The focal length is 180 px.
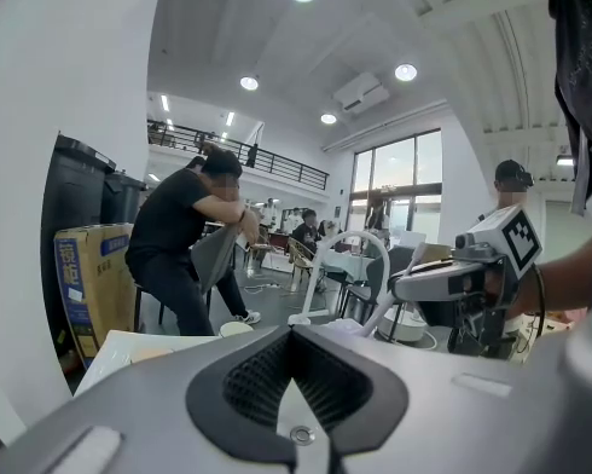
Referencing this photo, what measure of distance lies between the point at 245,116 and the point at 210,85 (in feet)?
4.96

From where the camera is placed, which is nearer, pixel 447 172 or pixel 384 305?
pixel 384 305

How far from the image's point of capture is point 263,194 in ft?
20.70

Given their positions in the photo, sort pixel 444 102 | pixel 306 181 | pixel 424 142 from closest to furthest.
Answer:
pixel 444 102 → pixel 424 142 → pixel 306 181

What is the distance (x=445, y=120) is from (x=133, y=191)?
635.3cm

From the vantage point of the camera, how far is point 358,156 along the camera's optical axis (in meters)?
6.72

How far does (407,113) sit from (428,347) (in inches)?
211.08

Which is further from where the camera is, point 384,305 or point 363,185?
point 363,185

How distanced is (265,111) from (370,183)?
172.97 inches

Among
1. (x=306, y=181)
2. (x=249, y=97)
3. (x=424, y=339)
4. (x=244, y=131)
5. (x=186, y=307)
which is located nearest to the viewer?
(x=186, y=307)

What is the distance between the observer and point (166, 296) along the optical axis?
0.64 metres

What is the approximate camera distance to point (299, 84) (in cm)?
468.7

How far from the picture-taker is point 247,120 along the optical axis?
5717 mm

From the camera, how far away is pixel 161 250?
72.6cm

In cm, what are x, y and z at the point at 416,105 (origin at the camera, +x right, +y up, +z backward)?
(316.8, 347.0, -371.6)

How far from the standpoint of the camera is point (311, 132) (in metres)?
6.43

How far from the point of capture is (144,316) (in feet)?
3.56

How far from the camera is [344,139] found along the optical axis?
19.759ft

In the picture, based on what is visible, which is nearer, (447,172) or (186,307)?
(186,307)

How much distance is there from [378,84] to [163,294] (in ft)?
19.53

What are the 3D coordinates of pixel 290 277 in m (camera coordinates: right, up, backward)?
(-0.100, -0.743, -3.292)

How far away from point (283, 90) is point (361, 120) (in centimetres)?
279.4

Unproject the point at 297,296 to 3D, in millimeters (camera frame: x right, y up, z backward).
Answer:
(24, -791, -2340)
